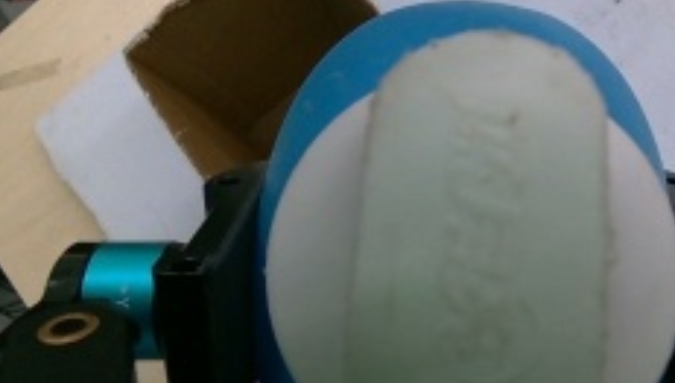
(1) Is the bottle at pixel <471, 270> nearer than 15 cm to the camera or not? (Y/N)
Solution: Y
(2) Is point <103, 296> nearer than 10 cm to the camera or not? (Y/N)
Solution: Y
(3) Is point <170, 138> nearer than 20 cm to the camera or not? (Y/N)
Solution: N
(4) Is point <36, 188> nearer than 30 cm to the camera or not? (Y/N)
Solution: N
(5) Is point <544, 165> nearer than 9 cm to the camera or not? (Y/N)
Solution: Y
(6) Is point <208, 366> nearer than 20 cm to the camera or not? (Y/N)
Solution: Y
